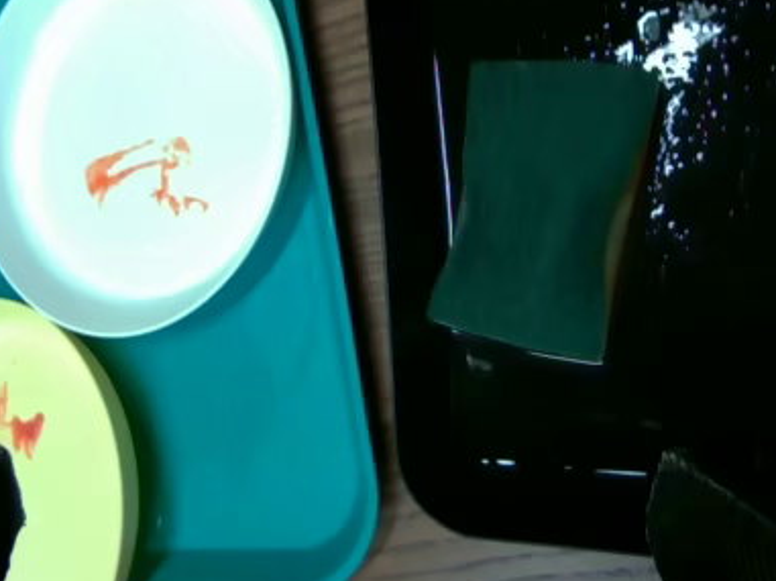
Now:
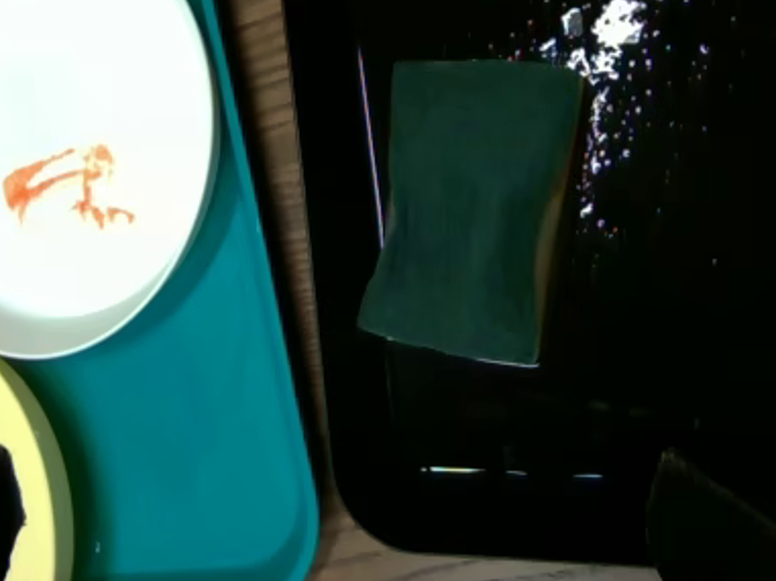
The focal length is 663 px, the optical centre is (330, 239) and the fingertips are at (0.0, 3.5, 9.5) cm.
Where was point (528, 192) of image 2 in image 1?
[599, 192]
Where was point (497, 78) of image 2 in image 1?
[572, 80]
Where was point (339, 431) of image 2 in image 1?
[403, 419]
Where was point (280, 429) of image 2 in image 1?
[343, 415]
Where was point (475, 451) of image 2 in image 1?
[536, 446]
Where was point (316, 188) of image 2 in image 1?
[391, 181]
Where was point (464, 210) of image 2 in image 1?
[536, 207]
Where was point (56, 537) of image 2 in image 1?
[123, 510]
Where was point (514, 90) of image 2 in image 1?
[588, 92]
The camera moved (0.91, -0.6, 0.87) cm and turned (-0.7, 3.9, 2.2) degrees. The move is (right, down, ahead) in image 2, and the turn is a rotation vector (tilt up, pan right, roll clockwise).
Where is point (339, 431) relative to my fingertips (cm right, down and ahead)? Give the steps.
In image 1: (403, 419)
Lens distortion: small
Without the rotation = (403, 419) rotated by (0.7, -3.9, -2.2) degrees = (364, 407)
Parallax in x = 364 - 339 = 25 px
Pixels from centre = 364 - 330 = 34 px
Depth = (focal length * move right - pixels from centre * move ahead) / parallax = (663 * 0.91 - 34 * 0.87) / 25 = (603.33 - 29.58) / 25 = 573.75 / 25 = 22.9 cm
Right of the camera = (x - centre x) * depth / focal length = (339 - 330) * 22.9 / 663 = 0.3 cm
Down from the camera = (y - centre y) * depth / focal length = (431 - 239) * 22.9 / 663 = 6.6 cm
Offset = (right, down, depth) - fingertips = (0.3, 6.6, 22.9) - (0.0, 3.5, 9.5) = (0.3, 3.1, 13.4) cm
Is that point where the fingertips would close? no
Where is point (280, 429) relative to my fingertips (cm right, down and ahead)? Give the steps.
In image 1: (343, 415)
Lens distortion: small
Without the rotation = (343, 415) rotated by (0.7, -3.9, -2.2) degrees = (304, 407)
Parallax in x = 304 - 280 = 24 px
Pixels from centre = 304 - 330 = -26 px
Depth = (focal length * move right - pixels from centre * move ahead) / parallax = (663 * 0.91 - (-26) * 0.87) / 24 = (603.33 - (-22.62)) / 24 = 625.95 / 24 = 26.1 cm
Right of the camera = (x - centre x) * depth / focal length = (280 - 330) * 26.1 / 663 = -2.0 cm
Down from the camera = (y - centre y) * depth / focal length = (429 - 239) * 26.1 / 663 = 7.5 cm
Offset = (right, down, depth) - fingertips = (-2.0, 7.5, 26.1) - (0.0, 3.5, 9.5) = (-2.0, 4.0, 16.6) cm
Is that point where the fingertips would close? no
